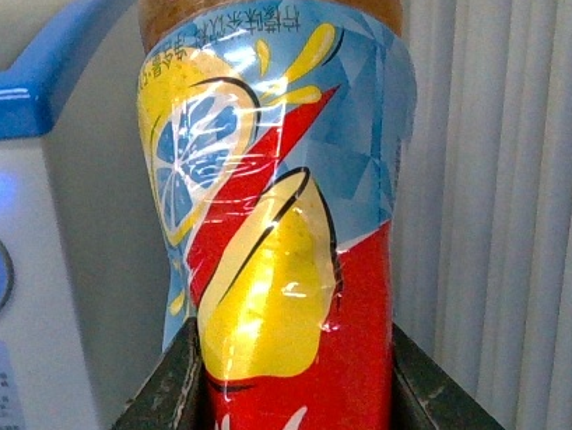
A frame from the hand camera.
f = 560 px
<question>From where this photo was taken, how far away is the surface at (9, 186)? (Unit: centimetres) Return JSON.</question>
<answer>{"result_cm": 24.8}</answer>
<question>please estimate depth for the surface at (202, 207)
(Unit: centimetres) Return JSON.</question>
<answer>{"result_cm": 8.4}</answer>
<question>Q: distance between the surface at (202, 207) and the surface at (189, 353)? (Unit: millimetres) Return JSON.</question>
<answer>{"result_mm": 22}</answer>
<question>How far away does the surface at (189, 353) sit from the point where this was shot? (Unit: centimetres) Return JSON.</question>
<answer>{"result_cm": 8.0}</answer>
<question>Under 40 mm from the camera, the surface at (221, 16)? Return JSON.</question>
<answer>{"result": false}</answer>
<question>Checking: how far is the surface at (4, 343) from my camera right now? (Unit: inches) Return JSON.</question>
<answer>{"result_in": 10.8}</answer>
